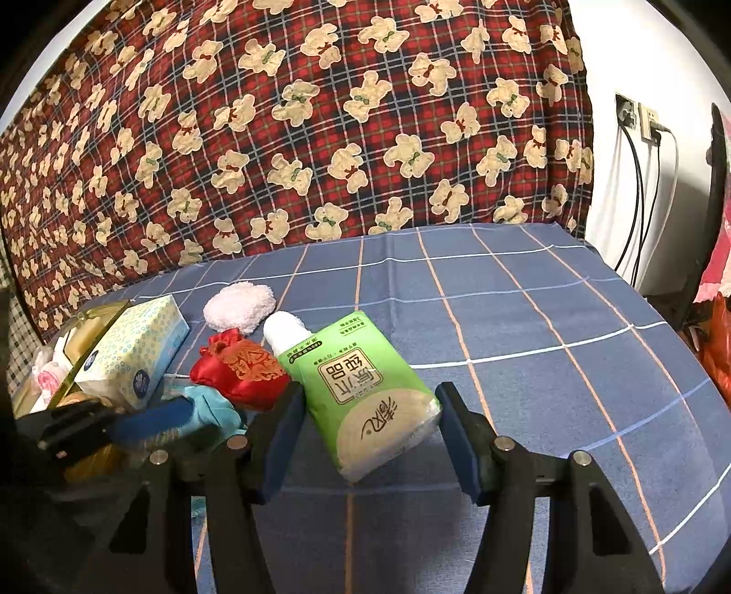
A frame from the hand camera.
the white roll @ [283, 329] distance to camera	0.216 m
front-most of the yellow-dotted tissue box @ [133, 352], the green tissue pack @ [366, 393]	the green tissue pack
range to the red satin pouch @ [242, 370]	0.169 m
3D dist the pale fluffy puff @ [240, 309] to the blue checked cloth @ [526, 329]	0.270 m
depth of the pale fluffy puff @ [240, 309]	0.260 m
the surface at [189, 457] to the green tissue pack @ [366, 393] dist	0.072 m
